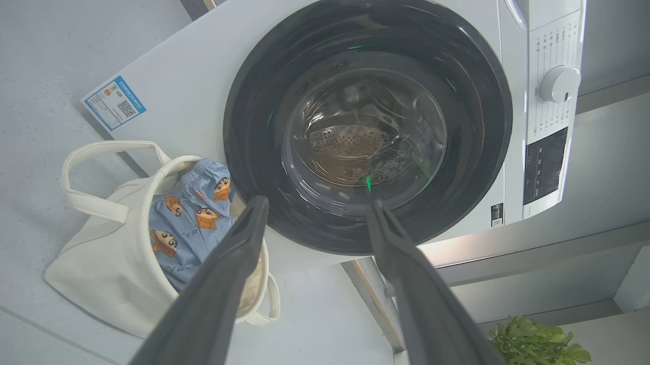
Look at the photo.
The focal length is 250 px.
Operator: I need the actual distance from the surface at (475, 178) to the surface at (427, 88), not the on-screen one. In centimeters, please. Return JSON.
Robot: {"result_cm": 18.4}
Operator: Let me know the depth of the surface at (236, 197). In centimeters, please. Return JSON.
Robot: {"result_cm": 53.1}
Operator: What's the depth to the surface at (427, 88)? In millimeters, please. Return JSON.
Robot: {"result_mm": 399}
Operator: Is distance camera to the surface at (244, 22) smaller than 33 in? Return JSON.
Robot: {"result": true}
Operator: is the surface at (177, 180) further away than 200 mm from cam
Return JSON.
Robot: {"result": true}
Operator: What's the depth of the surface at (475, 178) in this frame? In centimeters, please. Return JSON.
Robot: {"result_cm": 44.4}
